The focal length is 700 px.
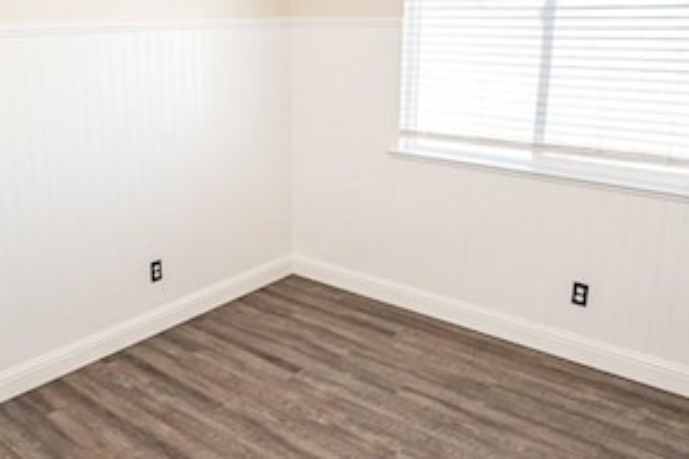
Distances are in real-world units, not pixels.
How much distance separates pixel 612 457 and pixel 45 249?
237 centimetres

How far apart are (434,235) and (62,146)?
1.90 meters

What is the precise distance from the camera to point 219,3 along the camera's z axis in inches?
135

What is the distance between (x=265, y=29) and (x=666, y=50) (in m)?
1.93

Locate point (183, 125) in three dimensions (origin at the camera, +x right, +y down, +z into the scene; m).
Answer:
(-0.81, -0.52, 3.41)

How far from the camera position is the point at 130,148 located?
317 cm

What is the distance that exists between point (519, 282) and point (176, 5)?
6.90ft

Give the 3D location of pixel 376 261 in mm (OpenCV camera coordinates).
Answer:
(157, 167, 3976)

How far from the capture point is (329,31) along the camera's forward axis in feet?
12.3

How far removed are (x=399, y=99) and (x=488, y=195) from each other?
67 cm

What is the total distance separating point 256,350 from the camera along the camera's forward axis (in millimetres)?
3409

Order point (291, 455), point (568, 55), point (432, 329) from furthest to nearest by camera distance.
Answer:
point (432, 329) → point (568, 55) → point (291, 455)

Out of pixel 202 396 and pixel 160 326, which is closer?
pixel 202 396

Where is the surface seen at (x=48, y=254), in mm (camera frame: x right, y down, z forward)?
(-1289, 106, 2932)

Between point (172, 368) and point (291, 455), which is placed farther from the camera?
point (172, 368)

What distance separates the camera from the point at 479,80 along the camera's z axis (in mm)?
3403

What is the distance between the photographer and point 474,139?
348cm

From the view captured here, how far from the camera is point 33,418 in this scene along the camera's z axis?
2784 millimetres

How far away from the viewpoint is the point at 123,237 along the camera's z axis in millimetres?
3249

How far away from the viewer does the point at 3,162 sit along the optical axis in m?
2.67

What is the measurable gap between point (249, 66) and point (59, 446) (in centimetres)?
209

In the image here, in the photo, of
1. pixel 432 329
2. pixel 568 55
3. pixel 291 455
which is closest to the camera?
pixel 291 455

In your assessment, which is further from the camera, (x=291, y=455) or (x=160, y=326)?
(x=160, y=326)
